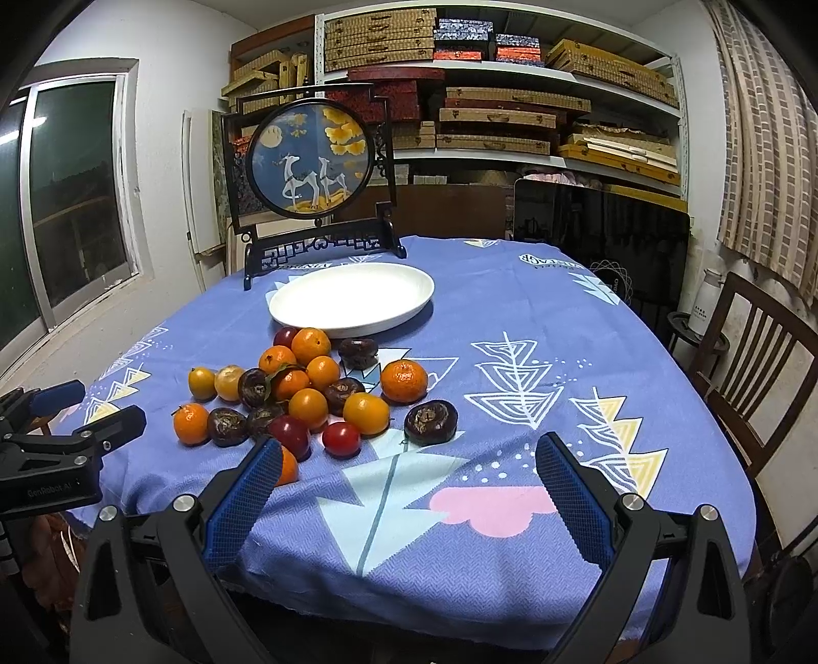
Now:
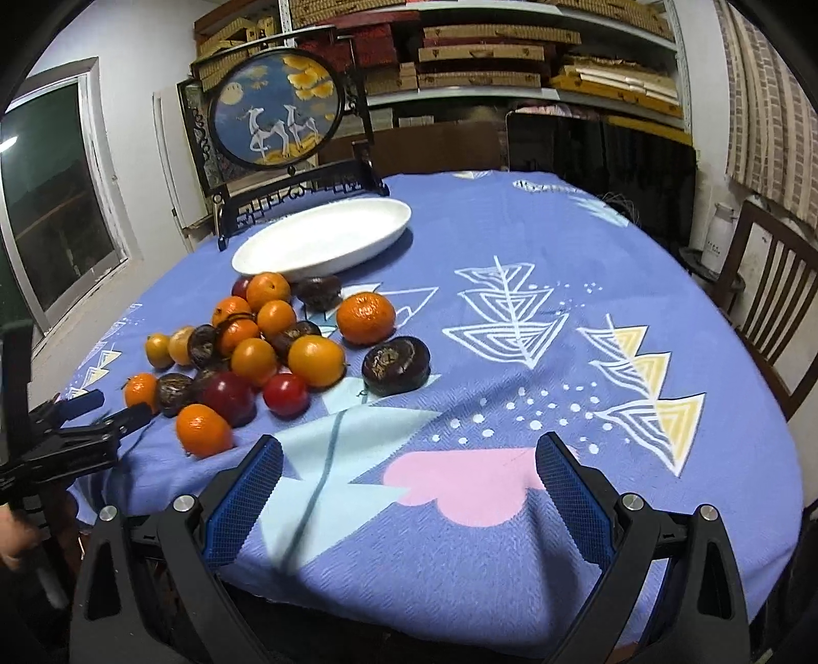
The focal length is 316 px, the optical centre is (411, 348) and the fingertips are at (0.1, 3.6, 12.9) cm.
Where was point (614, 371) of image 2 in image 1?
[596, 432]
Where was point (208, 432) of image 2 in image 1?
[283, 466]
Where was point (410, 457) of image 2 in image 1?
[447, 491]
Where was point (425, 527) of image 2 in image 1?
[463, 538]
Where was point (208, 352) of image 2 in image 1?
[259, 393]
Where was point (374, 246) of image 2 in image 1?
[404, 315]
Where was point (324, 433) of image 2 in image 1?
[381, 473]
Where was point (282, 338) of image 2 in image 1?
[332, 391]
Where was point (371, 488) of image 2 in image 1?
[421, 512]
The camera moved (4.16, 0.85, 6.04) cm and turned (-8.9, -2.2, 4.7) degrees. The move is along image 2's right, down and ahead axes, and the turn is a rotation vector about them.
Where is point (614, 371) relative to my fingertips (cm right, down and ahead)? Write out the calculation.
Match in image 1: (596, 432)
Lens distortion: too large to triangulate
Estimated depth ≈ 18.6 cm
Right of the camera ≈ 14.1 cm
Down from the camera ≈ 1.6 cm
From the fingertips = (right, down, depth) - fingertips = (14.1, 1.6, 18.6) - (0.1, 3.6, 12.9) = (14.0, -2.0, 5.7) cm
Between the fingers? no
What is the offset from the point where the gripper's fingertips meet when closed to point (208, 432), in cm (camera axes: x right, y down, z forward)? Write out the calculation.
Match in image 1: (283, 466)
Lens distortion: too large to triangulate
Estimated depth ≈ 15.1 cm
Right of the camera ≈ -11.8 cm
Down from the camera ≈ 4.9 cm
From the fingertips = (right, down, depth) - fingertips = (-11.8, 4.9, 15.1) - (0.1, 3.6, 12.9) = (-11.9, 1.3, 2.2) cm
Between the fingers? no
